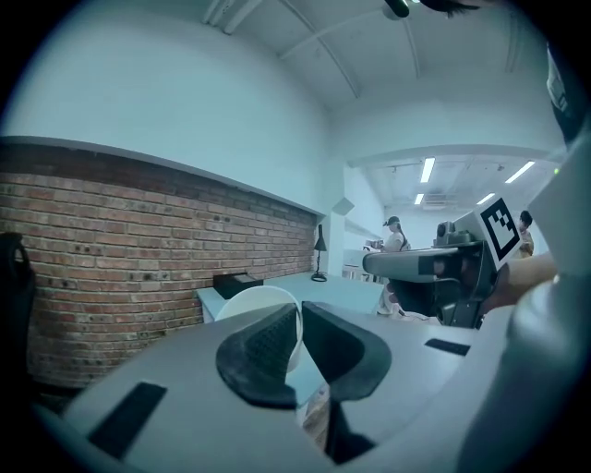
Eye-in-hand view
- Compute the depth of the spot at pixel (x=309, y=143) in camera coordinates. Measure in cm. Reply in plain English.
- Measured from the camera, the spot at pixel (x=309, y=143) is 134.3 cm away.
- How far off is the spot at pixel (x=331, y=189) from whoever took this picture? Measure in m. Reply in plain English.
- The spot at pixel (x=331, y=189) lies at roughly 1.578 m from the camera.
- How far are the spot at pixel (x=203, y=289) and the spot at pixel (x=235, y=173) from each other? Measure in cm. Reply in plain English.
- A string stretched from the spot at pixel (x=203, y=289) to the spot at pixel (x=235, y=173) would measure 73.3 cm.
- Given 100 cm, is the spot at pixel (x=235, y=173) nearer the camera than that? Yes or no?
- yes
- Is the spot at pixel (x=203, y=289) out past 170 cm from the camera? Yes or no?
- no
